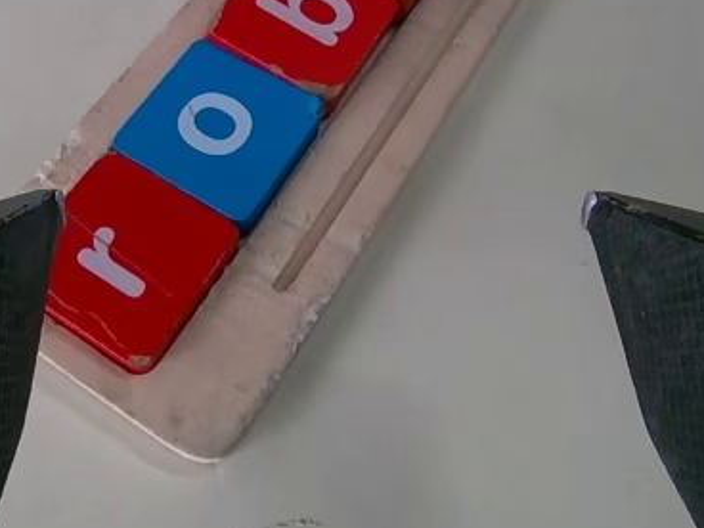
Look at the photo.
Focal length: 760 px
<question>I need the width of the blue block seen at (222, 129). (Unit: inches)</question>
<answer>about 1.3 inches</answer>
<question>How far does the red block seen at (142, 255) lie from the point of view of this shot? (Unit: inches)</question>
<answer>about 5.5 inches</answer>
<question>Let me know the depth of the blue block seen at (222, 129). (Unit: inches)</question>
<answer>about 5.9 inches</answer>
